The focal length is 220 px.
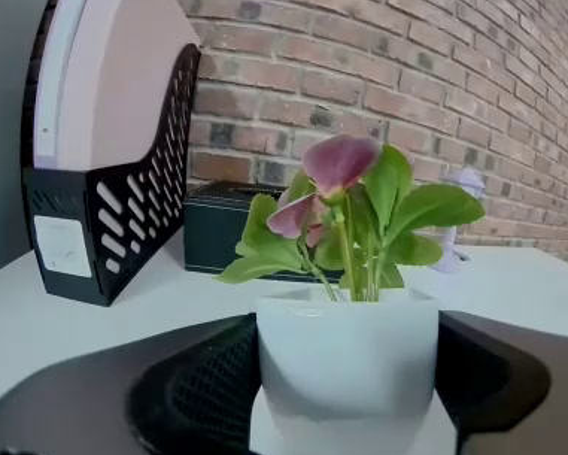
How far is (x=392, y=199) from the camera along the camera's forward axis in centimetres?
7.8

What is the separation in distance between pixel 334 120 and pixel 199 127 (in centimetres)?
24.8

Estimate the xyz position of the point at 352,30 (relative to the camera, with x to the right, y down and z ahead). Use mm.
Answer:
(109, -370, 315)

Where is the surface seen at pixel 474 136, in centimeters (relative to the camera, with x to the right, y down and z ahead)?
(44.5, -21.3, 38.0)

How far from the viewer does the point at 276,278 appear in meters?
0.288

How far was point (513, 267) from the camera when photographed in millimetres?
347

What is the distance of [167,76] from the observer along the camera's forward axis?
0.832 feet

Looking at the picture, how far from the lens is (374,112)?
0.372 meters

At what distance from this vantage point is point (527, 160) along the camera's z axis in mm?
396

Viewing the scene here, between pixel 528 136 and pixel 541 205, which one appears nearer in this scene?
pixel 528 136

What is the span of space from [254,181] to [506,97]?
668 millimetres

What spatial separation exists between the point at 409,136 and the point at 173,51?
0.437 metres

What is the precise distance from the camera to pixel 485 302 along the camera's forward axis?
0.249 m

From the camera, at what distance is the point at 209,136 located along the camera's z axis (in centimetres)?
38.9

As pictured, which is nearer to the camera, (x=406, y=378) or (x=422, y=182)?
(x=406, y=378)

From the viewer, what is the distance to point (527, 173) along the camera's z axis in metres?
0.411

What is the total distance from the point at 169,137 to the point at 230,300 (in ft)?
0.781

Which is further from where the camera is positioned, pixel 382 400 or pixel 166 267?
pixel 166 267

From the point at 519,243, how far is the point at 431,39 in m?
0.707

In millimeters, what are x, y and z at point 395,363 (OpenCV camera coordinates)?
(35, 47, 64)

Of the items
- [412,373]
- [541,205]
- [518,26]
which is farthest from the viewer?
[541,205]

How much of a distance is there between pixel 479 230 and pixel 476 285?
29.4 cm

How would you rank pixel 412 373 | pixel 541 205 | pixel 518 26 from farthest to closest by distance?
pixel 541 205, pixel 518 26, pixel 412 373
